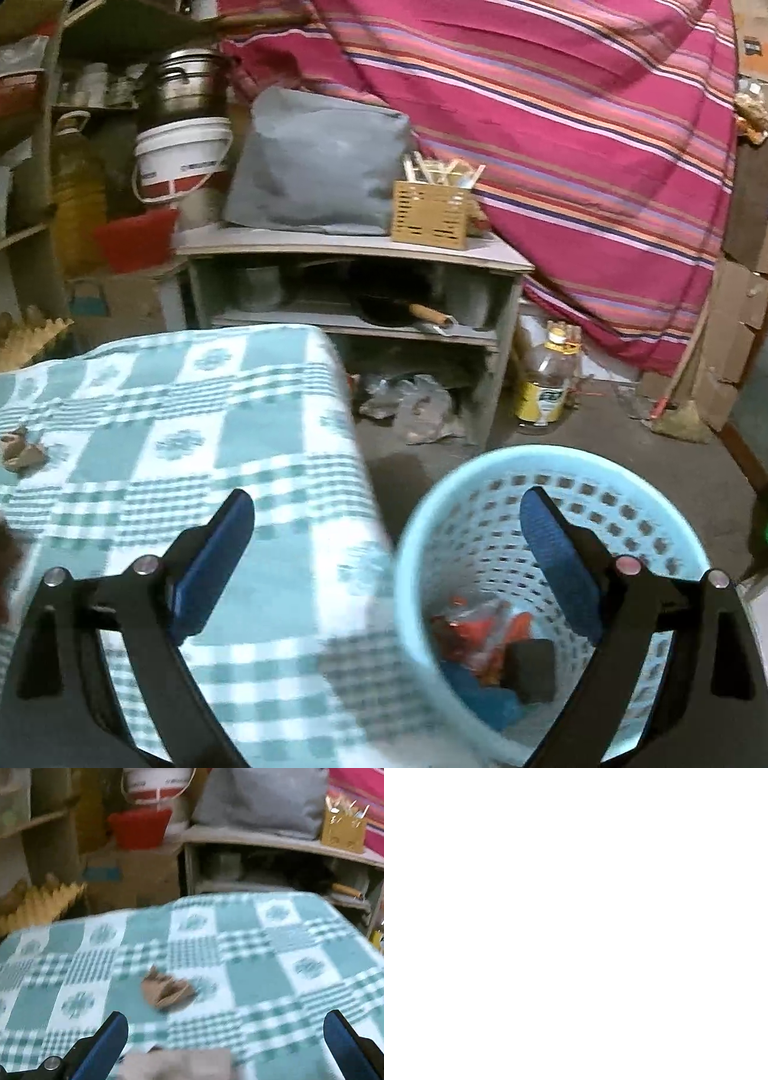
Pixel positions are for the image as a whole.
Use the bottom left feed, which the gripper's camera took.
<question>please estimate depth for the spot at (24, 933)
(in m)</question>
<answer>0.416</answer>
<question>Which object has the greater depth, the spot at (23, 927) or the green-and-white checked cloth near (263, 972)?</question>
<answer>spot at (23, 927)</answer>
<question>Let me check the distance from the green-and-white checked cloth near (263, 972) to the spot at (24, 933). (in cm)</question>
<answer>46.9</answer>
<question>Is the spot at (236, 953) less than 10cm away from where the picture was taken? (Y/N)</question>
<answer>N</answer>
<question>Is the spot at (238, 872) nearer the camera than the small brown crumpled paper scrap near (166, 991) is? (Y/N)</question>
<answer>N</answer>
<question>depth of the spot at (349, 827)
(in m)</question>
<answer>0.630</answer>
